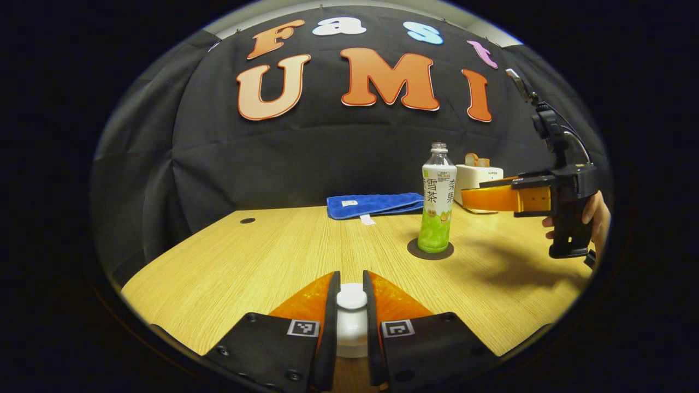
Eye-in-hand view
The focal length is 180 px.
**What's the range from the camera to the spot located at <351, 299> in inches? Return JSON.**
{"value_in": 4.0}

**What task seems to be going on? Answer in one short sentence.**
Hand-held grippers seem to be being used to handle items on a table, with one gripper close to a drink bottle.

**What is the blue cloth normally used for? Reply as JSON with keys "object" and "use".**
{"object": "blue cloth", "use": "wiping or drying things"}

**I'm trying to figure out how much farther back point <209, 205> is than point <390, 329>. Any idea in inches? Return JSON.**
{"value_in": 20.4}

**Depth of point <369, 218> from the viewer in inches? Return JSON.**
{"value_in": 21.4}

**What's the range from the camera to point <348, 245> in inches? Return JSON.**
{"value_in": 15.0}

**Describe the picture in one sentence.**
A fisheye view shows a light wooden table with a green drink bottle, a blue towel and a white appliance-like box, two grippers with orange fingers, and a black cloth backdrop with letters reading "Fast UMI".

